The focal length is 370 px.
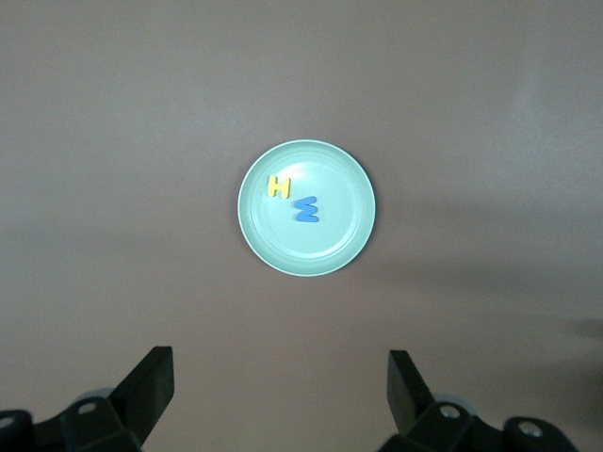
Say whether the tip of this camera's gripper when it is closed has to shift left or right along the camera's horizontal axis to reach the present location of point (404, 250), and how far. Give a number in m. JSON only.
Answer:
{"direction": "right", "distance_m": 0.162}

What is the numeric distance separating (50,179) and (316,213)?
0.433 meters

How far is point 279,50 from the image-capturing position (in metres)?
0.521

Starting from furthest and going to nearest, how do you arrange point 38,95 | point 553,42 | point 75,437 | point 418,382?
point 38,95
point 553,42
point 418,382
point 75,437

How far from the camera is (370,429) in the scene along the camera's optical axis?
0.608 meters

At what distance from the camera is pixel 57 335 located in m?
0.633

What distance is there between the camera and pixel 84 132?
0.567 m

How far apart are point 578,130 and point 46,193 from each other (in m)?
0.809

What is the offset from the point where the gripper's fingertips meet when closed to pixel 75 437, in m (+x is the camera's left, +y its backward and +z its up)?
(0.047, 0.073, 0.010)

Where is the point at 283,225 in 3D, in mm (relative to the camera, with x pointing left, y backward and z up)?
(32, -557, 7)

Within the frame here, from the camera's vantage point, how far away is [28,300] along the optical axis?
62.6cm

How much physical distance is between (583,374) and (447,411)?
62.3cm

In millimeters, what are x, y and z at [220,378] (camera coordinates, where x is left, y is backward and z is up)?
(143, -618, -251)

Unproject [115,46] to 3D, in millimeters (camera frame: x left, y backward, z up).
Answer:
(282, -541, 274)

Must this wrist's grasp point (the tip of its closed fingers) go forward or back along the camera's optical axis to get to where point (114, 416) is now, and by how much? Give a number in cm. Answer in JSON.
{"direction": "back", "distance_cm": 6.3}

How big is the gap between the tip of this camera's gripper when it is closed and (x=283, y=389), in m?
0.492

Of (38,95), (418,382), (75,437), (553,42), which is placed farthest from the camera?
(38,95)

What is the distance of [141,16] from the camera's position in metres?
0.530

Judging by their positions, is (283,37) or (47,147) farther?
(47,147)

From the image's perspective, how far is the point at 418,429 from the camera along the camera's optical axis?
0.315 feet

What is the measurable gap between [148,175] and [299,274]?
11.07 inches

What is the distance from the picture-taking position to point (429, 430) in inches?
3.80

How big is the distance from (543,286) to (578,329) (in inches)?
3.42

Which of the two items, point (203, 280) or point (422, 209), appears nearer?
point (422, 209)

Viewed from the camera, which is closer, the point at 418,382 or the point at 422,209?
the point at 418,382

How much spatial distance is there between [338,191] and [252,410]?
1.313ft

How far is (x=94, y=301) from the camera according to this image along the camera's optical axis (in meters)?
0.615
